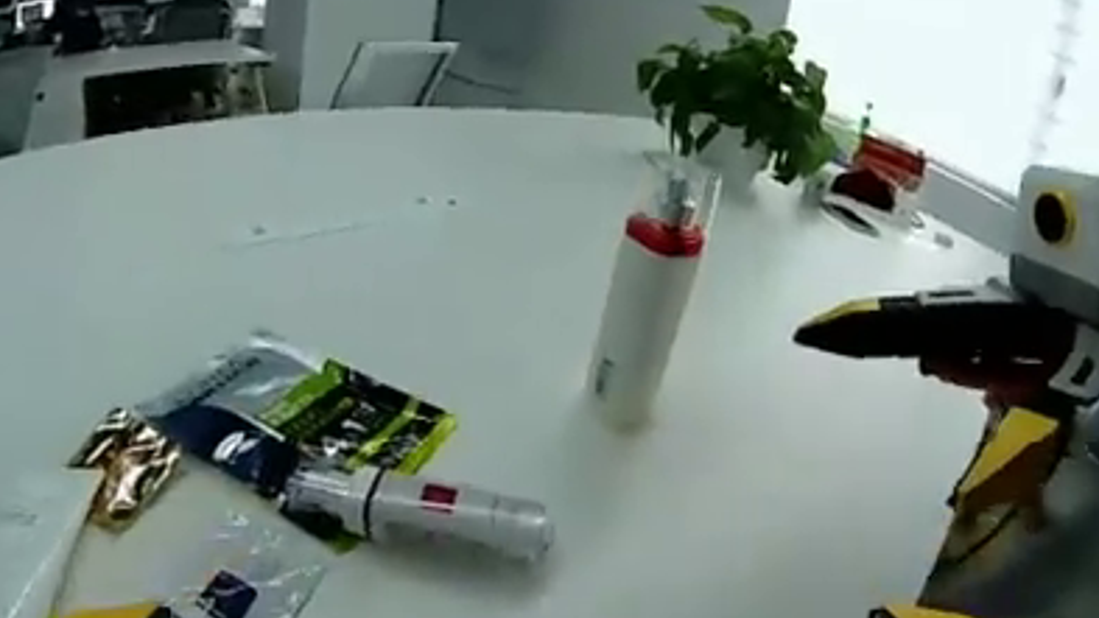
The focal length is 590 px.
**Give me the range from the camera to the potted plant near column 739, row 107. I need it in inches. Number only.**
35.4

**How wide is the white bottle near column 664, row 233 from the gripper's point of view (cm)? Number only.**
4.5

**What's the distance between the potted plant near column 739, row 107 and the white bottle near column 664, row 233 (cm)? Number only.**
74.2

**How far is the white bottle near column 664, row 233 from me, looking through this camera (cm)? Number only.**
31.3

